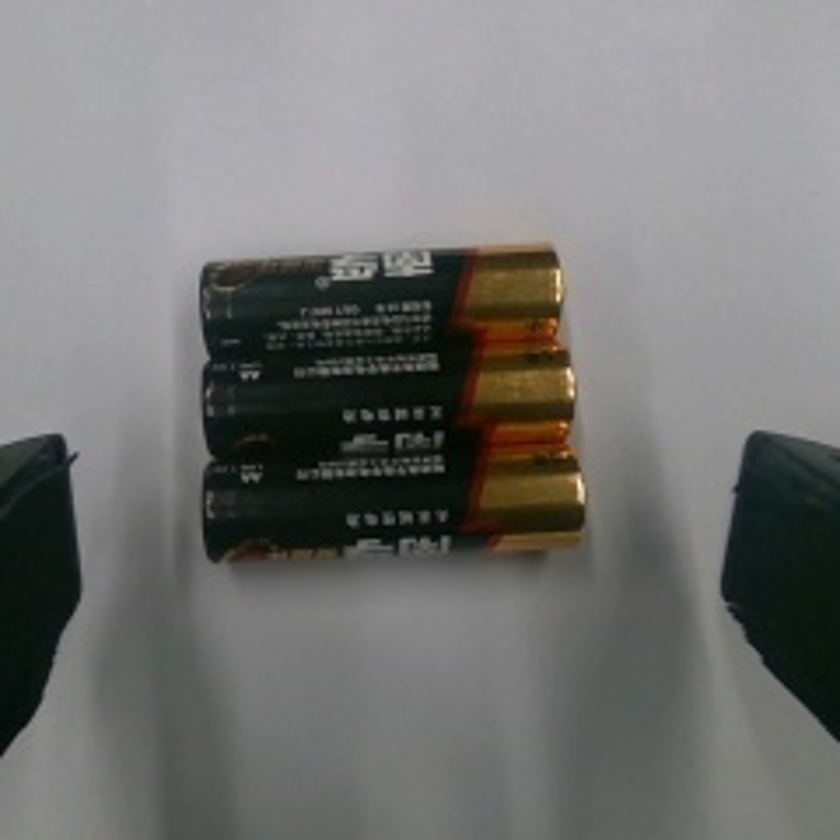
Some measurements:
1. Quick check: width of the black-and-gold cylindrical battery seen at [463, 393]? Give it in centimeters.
1.3 centimetres.
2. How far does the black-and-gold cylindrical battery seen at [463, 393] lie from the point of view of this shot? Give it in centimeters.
9.9 centimetres.
